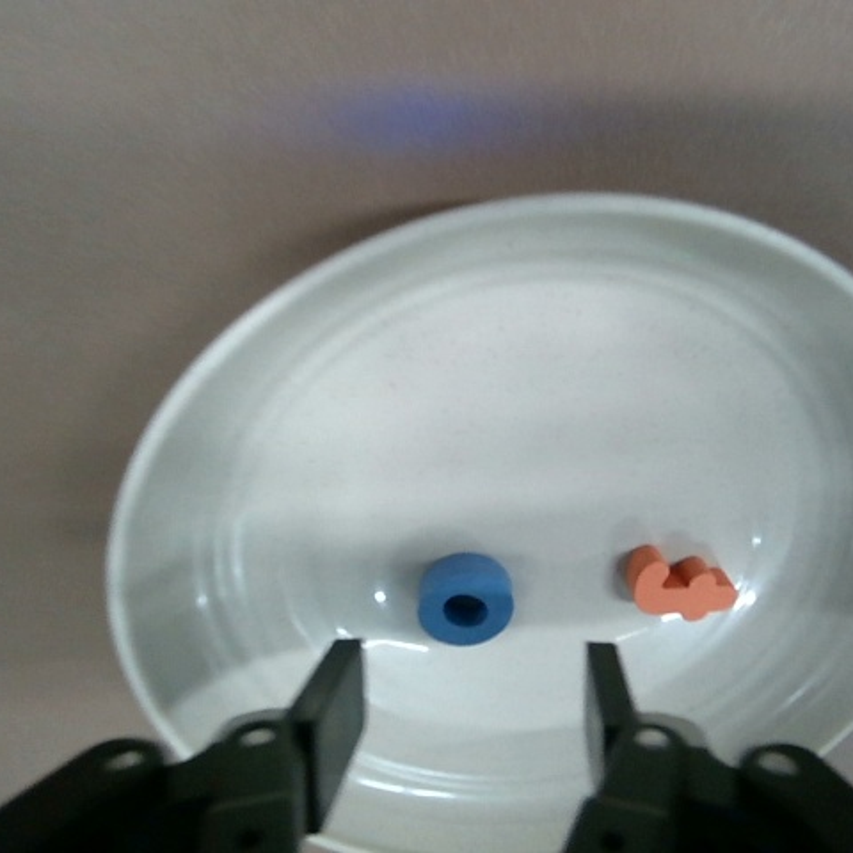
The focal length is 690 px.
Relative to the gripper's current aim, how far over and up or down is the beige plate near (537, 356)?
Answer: right 14 millimetres, then up 77 millimetres
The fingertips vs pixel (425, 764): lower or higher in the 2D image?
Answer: higher
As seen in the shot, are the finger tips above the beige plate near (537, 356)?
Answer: no
